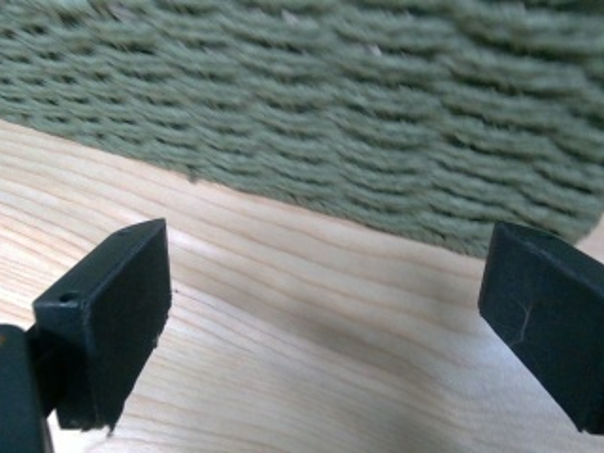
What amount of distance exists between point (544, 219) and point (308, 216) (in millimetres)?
77

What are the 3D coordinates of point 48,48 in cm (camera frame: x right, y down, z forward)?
(-9.1, -6.4, 14.2)

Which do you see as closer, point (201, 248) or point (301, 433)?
point (301, 433)

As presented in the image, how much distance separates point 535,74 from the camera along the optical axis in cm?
8.5

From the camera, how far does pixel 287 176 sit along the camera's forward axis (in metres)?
0.14

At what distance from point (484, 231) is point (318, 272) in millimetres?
55

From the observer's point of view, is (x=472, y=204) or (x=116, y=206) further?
(x=116, y=206)

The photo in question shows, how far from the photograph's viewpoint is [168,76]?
5.05 inches

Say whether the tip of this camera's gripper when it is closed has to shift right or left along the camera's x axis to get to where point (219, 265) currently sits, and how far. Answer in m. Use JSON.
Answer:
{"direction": "left", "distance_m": 0.034}

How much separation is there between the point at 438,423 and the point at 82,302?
10.2cm

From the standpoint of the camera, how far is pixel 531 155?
0.10 meters

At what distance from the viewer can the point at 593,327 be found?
0.222 feet

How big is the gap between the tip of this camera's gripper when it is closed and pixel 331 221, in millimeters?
44

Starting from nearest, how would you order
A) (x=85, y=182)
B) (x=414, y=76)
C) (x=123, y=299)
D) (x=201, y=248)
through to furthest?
(x=123, y=299) < (x=414, y=76) < (x=201, y=248) < (x=85, y=182)

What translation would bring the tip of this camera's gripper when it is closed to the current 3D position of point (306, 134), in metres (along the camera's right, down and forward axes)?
(-0.003, -0.034, 0.012)

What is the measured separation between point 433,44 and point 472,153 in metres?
0.03

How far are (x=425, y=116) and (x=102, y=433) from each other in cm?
13.0

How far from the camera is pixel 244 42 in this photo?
0.350 feet

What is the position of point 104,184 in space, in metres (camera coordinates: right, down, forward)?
(-0.086, -0.019, 0.175)

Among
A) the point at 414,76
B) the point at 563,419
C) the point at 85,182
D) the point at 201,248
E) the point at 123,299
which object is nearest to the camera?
the point at 123,299

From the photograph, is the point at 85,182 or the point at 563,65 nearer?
the point at 563,65

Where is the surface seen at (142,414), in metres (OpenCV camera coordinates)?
(-0.049, 0.058, 0.124)

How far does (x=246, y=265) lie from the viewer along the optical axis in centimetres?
14.8

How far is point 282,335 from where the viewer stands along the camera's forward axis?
0.13m

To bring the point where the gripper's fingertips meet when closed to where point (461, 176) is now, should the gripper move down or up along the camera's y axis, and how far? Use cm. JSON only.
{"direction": "up", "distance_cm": 2.0}

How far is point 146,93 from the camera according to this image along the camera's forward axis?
0.14 meters

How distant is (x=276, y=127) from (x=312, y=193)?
0.03m
